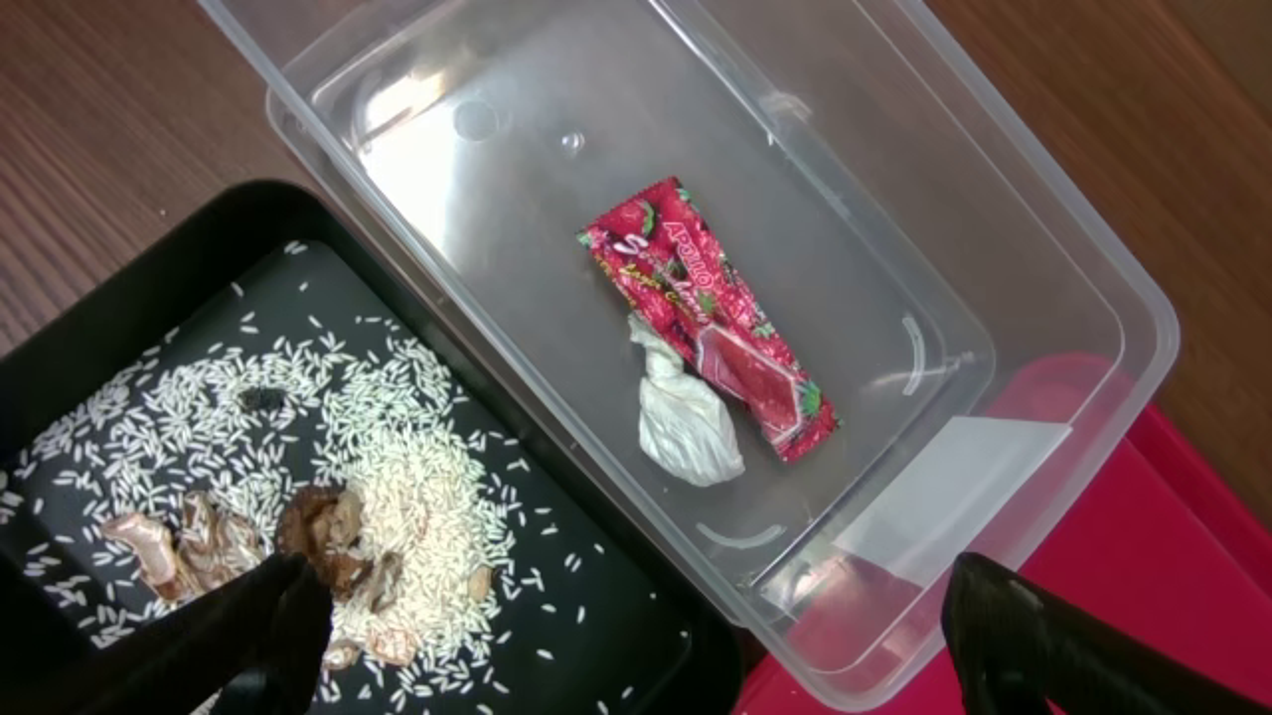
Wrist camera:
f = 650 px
Estimate how far the red serving tray at [1155, 555] lies from the red snack wrapper at [650, 241] in the physical scene. -> about 302 mm
In this image, which is closer: the black tray at [650, 644] or the red serving tray at [1155, 555]? -> the black tray
Along the viewing direction, how far away is the red snack wrapper at [650, 241]? -> about 280 mm
